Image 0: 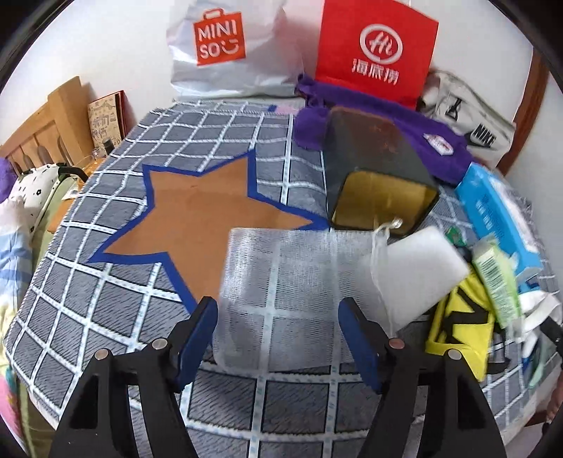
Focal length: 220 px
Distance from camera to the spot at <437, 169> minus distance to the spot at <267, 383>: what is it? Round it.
10 cm
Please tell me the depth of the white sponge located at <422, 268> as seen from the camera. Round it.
11 cm
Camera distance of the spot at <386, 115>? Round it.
33 cm
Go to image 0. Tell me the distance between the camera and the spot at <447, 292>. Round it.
11 cm
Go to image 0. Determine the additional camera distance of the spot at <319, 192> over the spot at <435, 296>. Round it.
8 cm
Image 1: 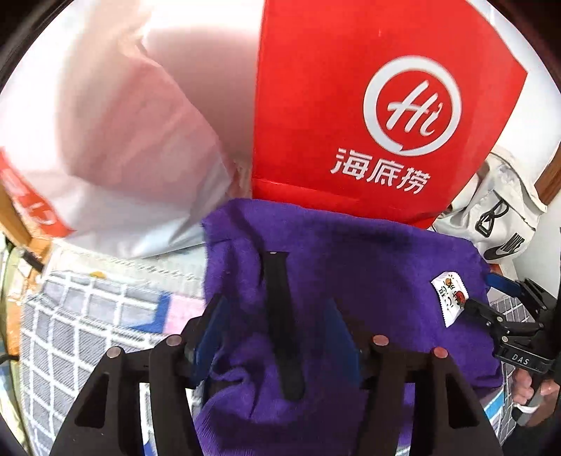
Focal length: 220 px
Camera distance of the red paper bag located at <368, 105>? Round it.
11 cm
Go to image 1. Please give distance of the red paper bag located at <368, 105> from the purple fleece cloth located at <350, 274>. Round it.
15 cm
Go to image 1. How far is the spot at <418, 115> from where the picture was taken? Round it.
11 cm
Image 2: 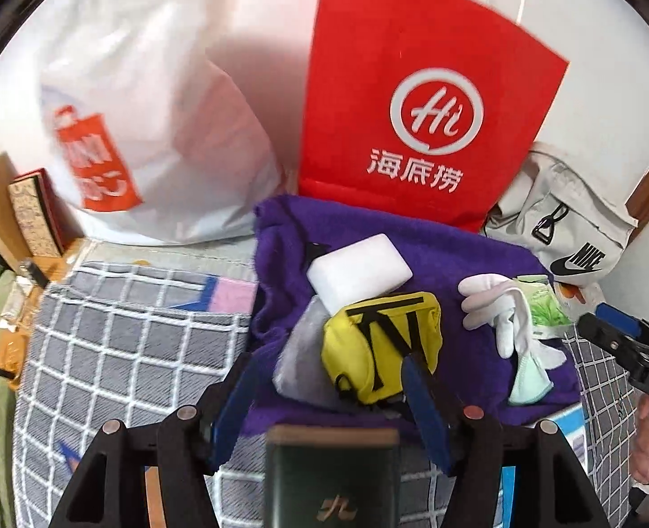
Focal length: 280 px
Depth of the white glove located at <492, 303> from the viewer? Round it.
22 cm
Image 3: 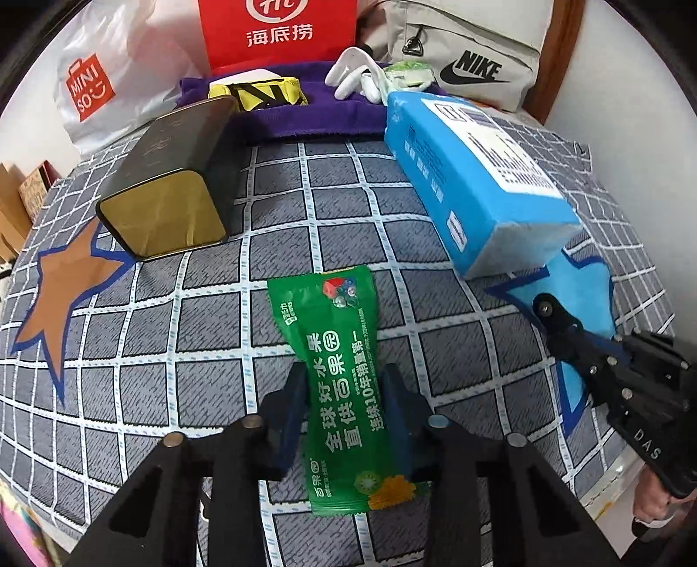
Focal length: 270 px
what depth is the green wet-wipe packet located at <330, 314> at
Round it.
13 cm
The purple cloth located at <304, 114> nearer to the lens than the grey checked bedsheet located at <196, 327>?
no
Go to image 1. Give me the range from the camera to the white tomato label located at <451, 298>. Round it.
20 cm
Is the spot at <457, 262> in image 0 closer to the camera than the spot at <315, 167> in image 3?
yes
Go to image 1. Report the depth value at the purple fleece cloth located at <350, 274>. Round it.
20 cm
